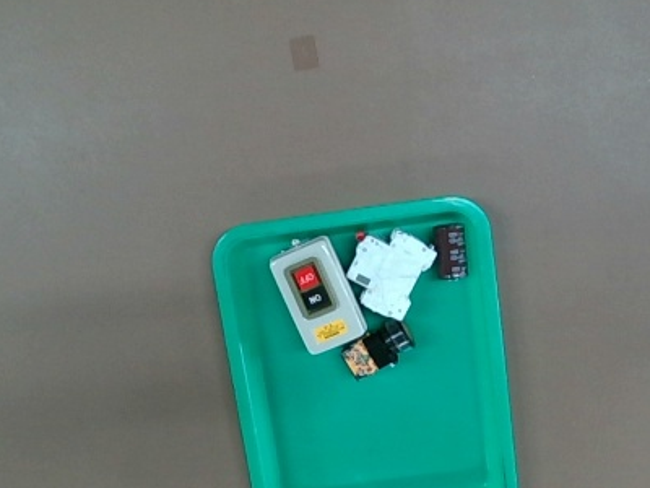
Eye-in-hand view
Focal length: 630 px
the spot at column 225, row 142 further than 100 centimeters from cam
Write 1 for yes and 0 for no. 0
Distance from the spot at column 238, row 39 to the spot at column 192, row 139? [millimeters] 102 millimeters
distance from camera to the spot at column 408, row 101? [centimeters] 59.9 centimeters
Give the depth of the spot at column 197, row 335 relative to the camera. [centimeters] 63.9 centimeters
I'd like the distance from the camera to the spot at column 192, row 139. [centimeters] 61.5 centimeters
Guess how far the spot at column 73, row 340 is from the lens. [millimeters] 647 millimeters
